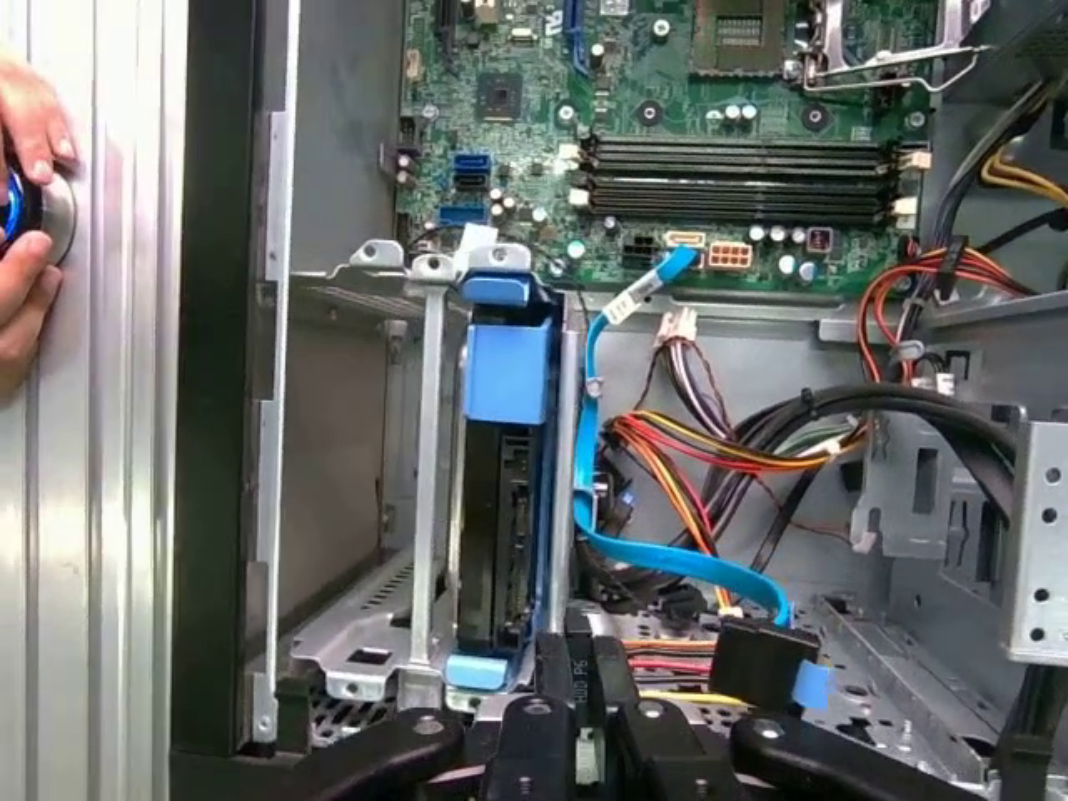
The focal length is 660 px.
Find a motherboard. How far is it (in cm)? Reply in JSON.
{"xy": [618, 132], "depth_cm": 31.3}
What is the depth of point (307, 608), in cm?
24.0
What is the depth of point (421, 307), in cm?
27.7
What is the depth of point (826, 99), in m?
0.302
